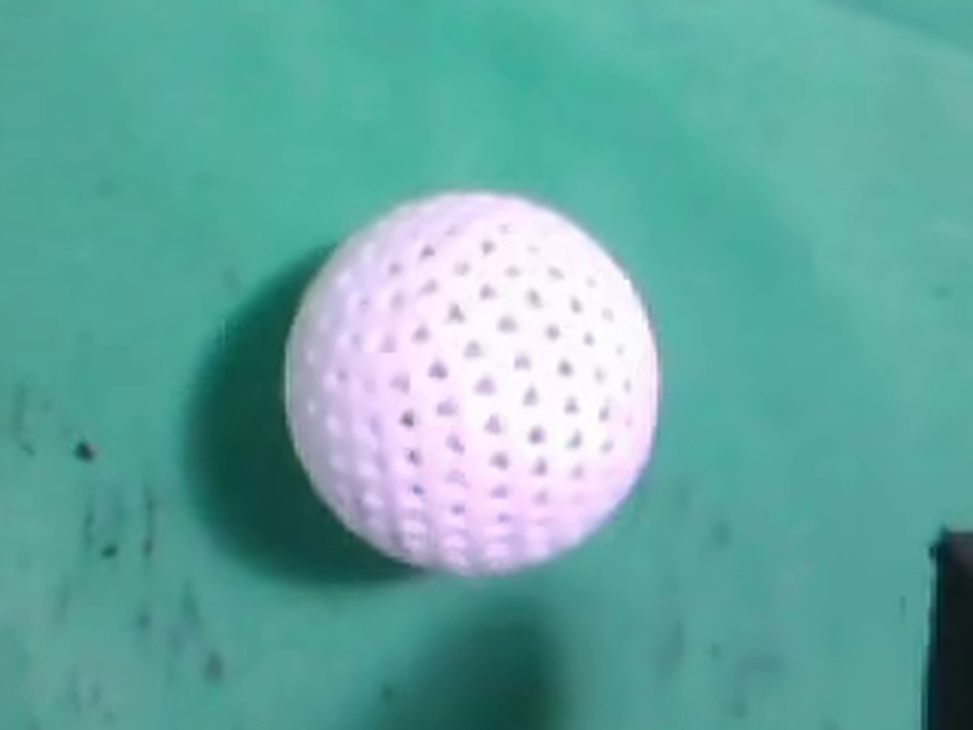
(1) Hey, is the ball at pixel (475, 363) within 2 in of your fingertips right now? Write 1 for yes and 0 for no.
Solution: 1
